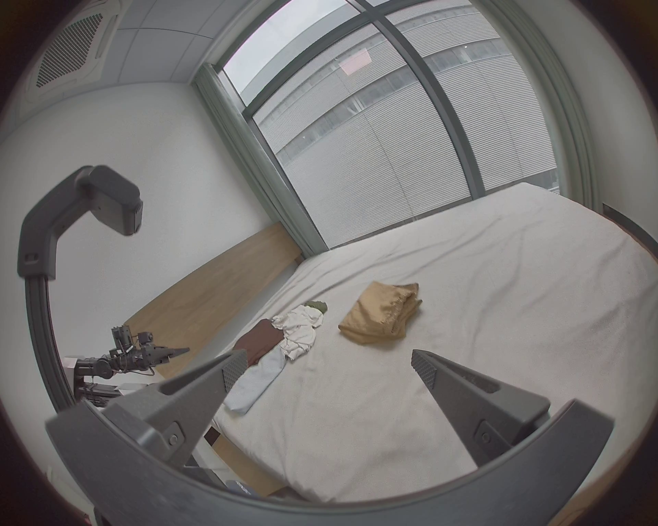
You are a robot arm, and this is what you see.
Q1. From this vantage point, how far off is the surface at (201,203)? Report lengths in cm. Just the number.
A1. 114.2

Q2. Would you say the surface at (423,179) or the surface at (262,124) is farther from the camera?
A2. surface at (262,124)

Q3. How long would a straight line from the surface at (423,179) to the surface at (201,203) be? Report lengths in cm. Just the number.
A3. 167.9

Q4. So how far away from us is the surface at (293,306) in this picture? Report lengths in cm. Just the number.
A4. 96.9

Q5. Which is at less depth: the surface at (458,193) or the surface at (361,387)?
A5. surface at (361,387)

Q6. Check whether the distance from the camera to the surface at (341,186) exceeds 300 cm. Yes or no?
A6. No.

Q7. Distance of the surface at (361,387) relative to the surface at (262,124)? Report lengths in cm. Just the number.
A7. 207.1

